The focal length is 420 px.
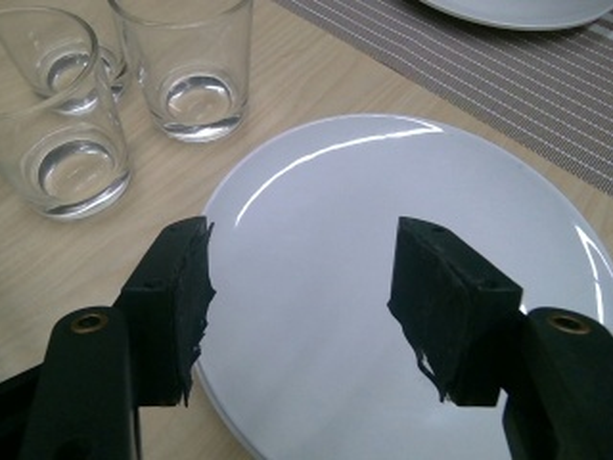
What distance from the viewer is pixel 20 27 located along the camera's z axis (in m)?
0.186

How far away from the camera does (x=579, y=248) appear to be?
221 mm

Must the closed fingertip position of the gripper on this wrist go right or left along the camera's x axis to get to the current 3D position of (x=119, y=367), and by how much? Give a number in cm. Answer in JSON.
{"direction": "left", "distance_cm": 2.6}

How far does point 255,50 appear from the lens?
0.308m

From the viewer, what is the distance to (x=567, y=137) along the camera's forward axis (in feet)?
0.950

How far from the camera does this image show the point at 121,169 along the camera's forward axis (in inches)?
8.69

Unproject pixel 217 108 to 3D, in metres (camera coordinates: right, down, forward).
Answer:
(-0.053, -0.071, 0.239)

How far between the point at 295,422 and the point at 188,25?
0.594 feet

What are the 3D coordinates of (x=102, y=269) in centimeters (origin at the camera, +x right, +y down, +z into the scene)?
(-10.8, 2.1, 21.0)

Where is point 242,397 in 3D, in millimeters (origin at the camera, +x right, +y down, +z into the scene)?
(-26, 69, 168)

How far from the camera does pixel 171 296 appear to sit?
0.237 ft

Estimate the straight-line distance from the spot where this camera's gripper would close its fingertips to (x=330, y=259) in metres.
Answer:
0.108

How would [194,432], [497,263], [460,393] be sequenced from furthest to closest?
[497,263] > [194,432] > [460,393]

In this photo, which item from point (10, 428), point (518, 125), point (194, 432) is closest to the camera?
point (10, 428)

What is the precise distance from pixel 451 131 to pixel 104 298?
213mm

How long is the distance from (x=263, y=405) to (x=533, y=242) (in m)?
0.163

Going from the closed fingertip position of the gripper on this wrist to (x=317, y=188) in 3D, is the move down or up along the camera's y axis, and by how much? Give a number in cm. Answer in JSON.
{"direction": "up", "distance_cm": 3.0}

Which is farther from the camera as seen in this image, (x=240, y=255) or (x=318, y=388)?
(x=240, y=255)

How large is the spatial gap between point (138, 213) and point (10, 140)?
3.10 inches

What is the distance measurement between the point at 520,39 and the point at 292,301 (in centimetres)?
28.7

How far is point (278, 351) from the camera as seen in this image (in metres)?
0.189

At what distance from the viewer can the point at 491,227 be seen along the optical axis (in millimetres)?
239

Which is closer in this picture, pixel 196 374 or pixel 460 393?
pixel 460 393

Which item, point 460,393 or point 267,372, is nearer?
point 460,393

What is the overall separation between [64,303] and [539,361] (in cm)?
20.6

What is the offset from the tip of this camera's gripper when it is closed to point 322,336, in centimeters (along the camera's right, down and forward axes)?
(0.8, 4.4, 8.5)

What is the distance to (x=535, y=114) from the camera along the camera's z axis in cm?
29.8
